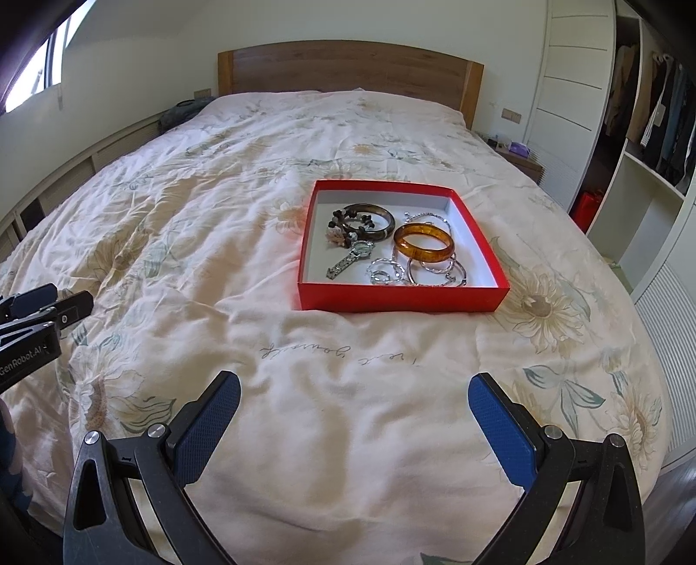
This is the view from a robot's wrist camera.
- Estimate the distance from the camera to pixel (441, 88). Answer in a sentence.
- It's roughly 134 cm from the lens.
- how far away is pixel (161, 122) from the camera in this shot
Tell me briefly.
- Around 128 cm.
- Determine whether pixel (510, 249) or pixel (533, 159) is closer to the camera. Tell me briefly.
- Pixel (510, 249), it seems.
